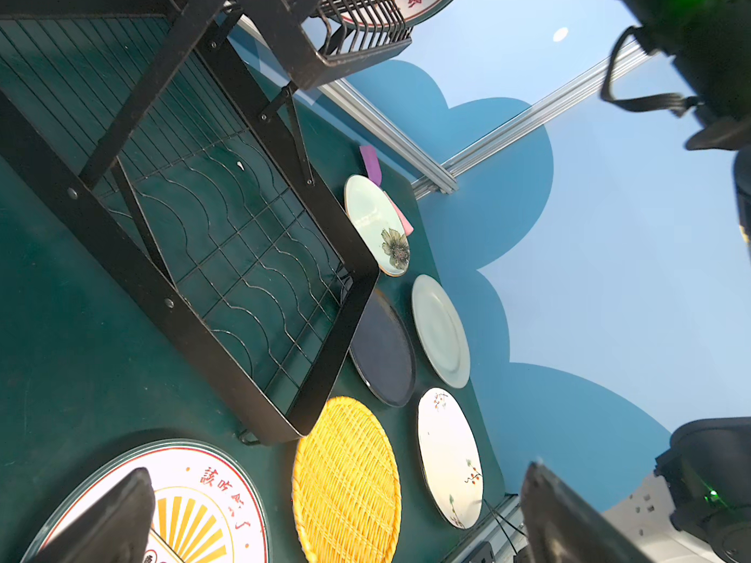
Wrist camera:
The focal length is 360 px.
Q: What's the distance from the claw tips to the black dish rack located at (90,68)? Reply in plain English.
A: Measured at the fingertips, my distance to the black dish rack is 0.419 metres.
